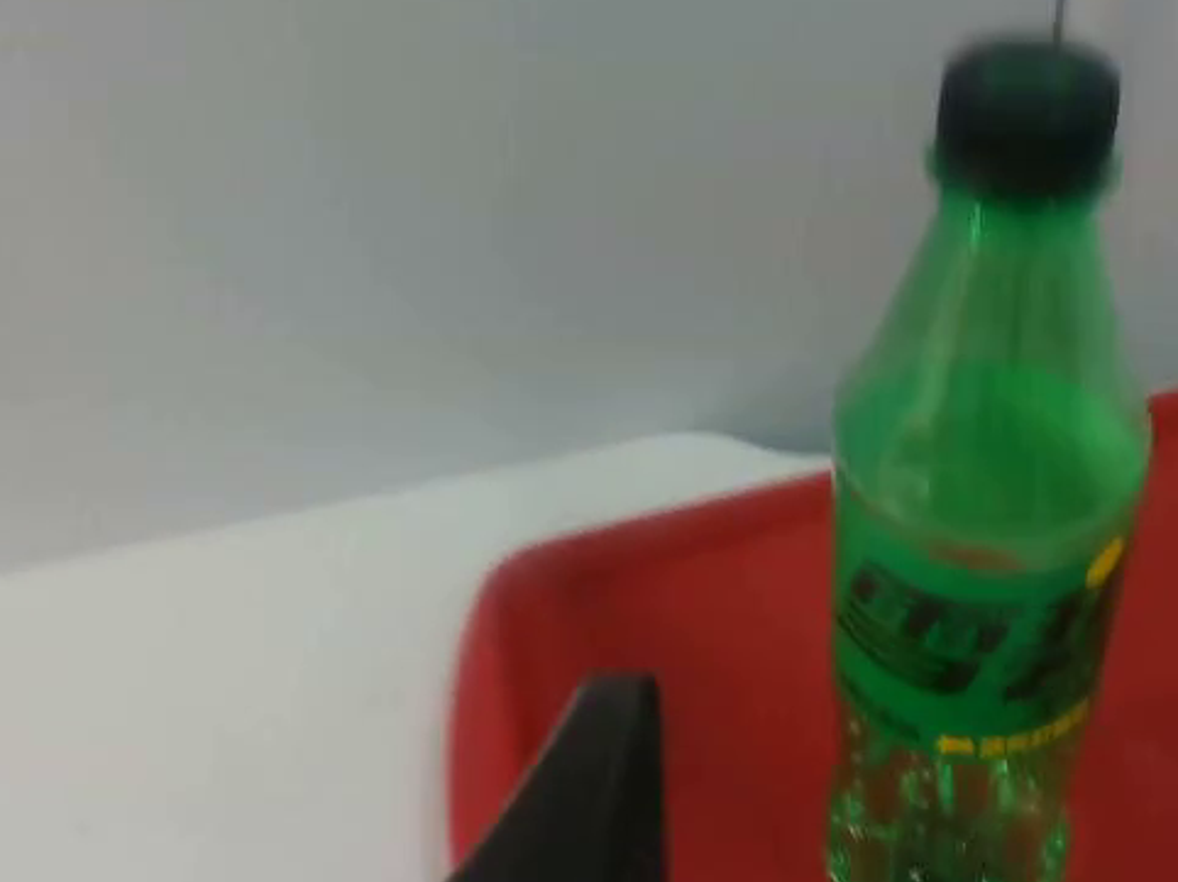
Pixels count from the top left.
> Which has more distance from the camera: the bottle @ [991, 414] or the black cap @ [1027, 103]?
The bottle.
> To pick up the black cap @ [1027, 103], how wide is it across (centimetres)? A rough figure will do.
3 cm.
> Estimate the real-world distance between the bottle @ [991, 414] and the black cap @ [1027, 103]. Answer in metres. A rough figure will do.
0.06 m.
